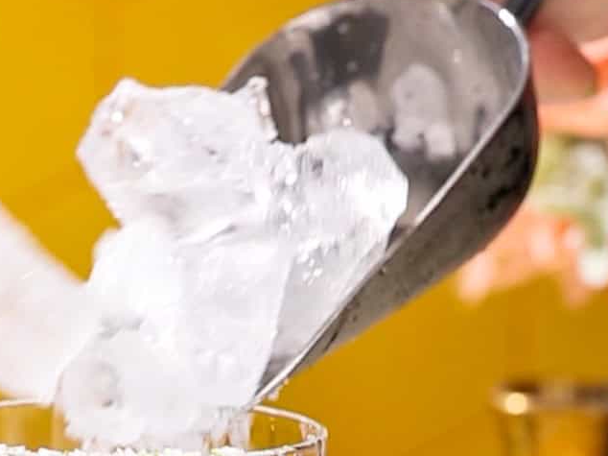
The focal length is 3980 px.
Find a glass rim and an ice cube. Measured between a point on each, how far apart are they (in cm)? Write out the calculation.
Glass rim: at (45, 408), depth ≈ 68.8 cm
Ice cube: at (174, 334), depth ≈ 65.9 cm
Gap in the image plane ≈ 2.4 cm
Depth gap = 68.8 − 65.9 = 2.9 cm
Distance = √(gap in the image plane² + depth gap²) = √(2.4² + 2.9²) = 3.8 cm
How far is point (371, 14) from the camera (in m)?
0.811
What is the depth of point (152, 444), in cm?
66.0
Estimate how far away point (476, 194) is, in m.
0.744
